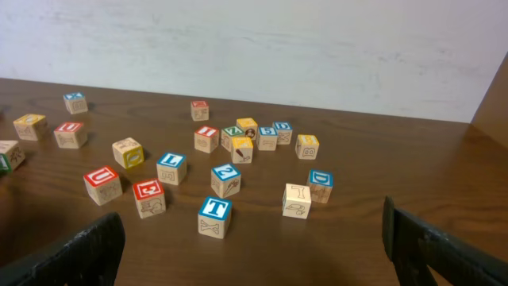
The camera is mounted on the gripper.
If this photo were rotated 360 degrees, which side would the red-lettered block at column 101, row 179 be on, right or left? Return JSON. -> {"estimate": "left"}
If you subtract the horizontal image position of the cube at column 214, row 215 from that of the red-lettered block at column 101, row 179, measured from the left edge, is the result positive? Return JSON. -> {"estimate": "no"}
